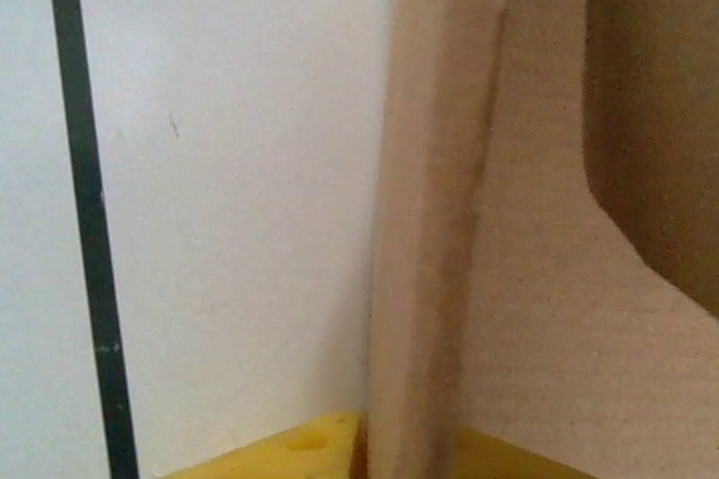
How far past the fingertips, in the pointing direction, is the paper box located at column 560, row 370? [centimeters] Leave out the unit. -> 1.1
Should the TCP slide left or right to align with the paper box located at column 560, row 370? -> right
